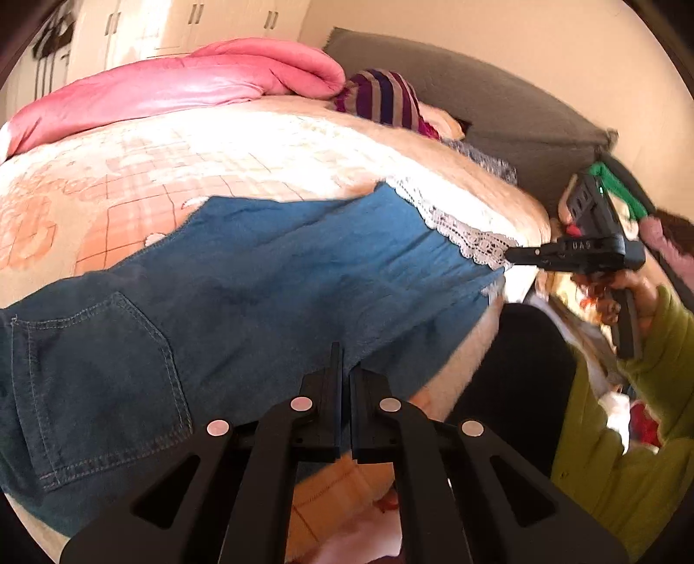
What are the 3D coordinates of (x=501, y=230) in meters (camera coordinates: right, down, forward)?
(0.302, -0.107, 0.444)

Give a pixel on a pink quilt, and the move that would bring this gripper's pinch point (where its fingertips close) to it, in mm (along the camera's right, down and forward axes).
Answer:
(181, 86), offset (-478, -619, 371)

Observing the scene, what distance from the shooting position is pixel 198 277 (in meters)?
0.162

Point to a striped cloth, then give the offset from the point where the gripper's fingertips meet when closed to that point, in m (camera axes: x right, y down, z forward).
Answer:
(381, 100), offset (0.157, -0.832, 0.804)

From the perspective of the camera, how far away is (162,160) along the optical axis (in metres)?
0.294

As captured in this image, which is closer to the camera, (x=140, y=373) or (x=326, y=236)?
(x=140, y=373)

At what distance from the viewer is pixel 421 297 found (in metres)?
0.219

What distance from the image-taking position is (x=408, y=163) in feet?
1.783

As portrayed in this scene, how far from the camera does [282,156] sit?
39.1 cm

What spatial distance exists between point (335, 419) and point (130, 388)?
0.109 meters

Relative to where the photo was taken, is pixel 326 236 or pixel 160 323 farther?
pixel 326 236

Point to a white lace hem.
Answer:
(460, 230)

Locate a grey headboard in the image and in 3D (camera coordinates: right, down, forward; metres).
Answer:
(499, 109), at (0.817, -0.936, 1.001)

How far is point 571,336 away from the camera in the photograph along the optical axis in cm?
58.4

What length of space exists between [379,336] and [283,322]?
64mm

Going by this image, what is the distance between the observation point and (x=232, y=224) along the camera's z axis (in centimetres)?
20.9

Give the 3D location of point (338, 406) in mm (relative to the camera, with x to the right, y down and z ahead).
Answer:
(-2, 38, 78)

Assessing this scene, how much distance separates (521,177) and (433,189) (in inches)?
38.87

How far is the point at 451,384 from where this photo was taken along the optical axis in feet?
0.640

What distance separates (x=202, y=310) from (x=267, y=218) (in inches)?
4.60

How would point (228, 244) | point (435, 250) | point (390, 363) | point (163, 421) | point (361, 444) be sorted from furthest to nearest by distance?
point (435, 250) > point (228, 244) > point (390, 363) > point (163, 421) > point (361, 444)
